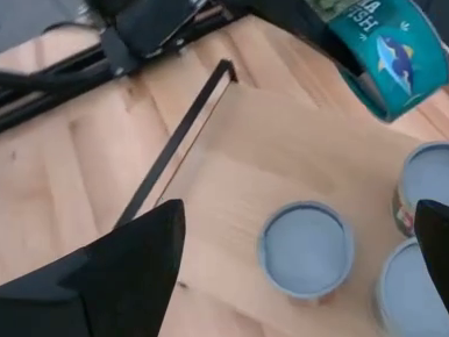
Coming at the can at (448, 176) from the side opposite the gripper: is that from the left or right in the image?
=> right
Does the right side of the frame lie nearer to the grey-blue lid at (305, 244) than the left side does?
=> yes
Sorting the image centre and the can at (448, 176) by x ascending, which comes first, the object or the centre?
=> the centre
